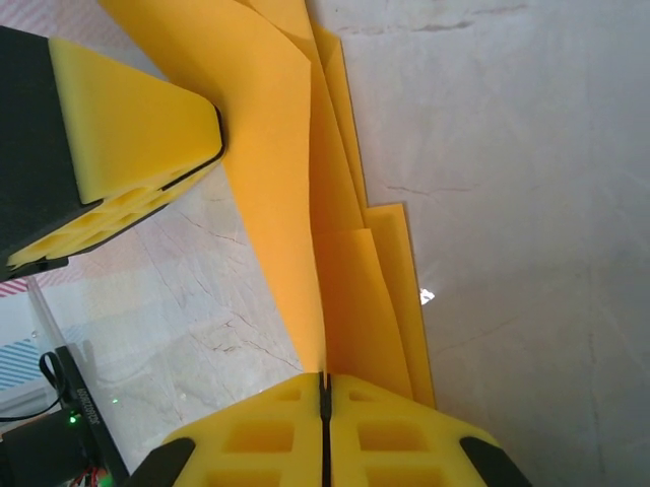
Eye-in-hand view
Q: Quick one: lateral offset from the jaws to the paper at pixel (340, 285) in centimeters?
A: Right by 0.3 cm.
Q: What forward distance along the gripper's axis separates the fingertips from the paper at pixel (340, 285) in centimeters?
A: 0.8 cm.
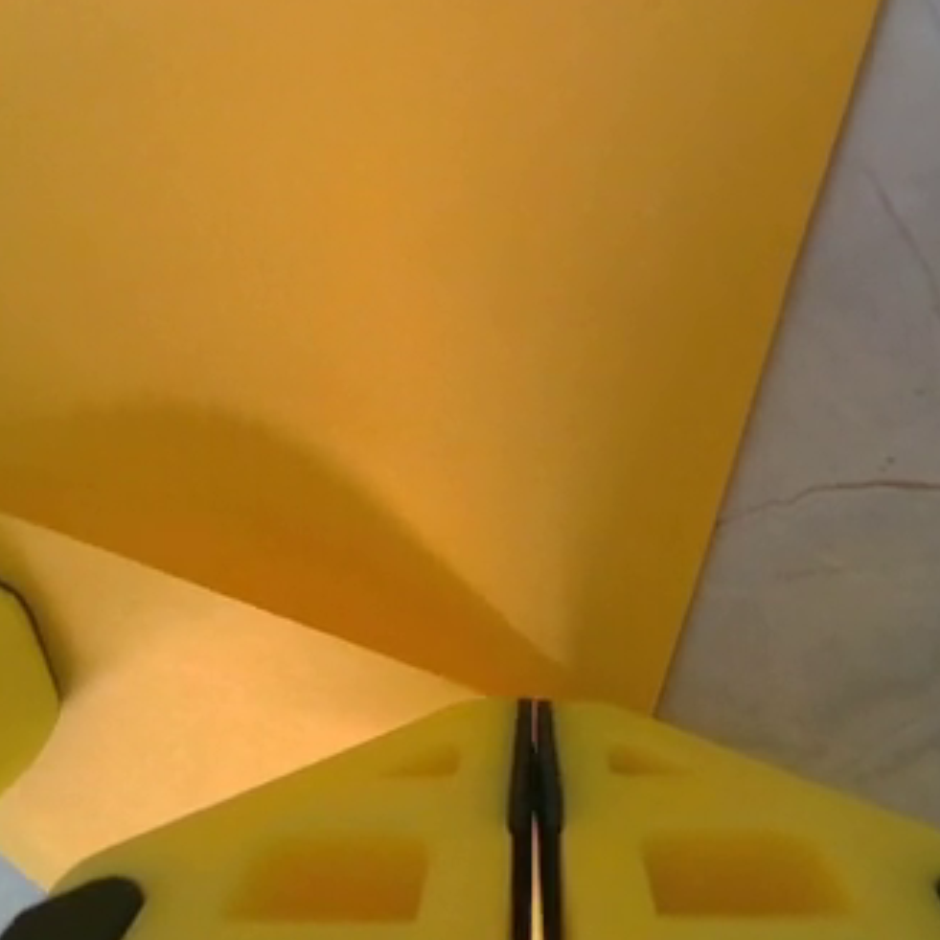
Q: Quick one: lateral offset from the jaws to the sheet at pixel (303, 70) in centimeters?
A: Left by 1.9 cm.
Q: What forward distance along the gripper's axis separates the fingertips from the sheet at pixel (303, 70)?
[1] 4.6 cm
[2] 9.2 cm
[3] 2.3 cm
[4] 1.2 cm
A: [3]
